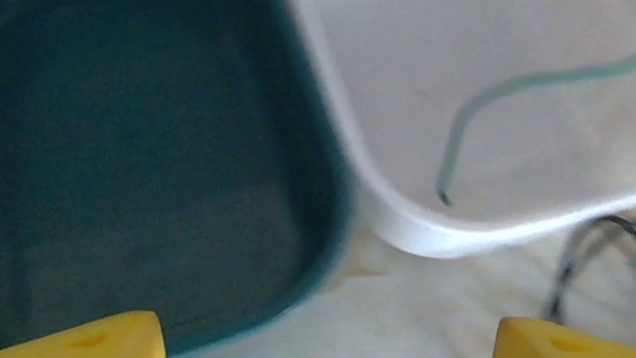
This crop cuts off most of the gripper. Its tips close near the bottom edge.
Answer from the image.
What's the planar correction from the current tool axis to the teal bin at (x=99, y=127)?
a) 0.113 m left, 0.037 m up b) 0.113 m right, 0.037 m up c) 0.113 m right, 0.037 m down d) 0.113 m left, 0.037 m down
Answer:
d
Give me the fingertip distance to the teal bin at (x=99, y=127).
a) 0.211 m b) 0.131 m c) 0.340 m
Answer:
a
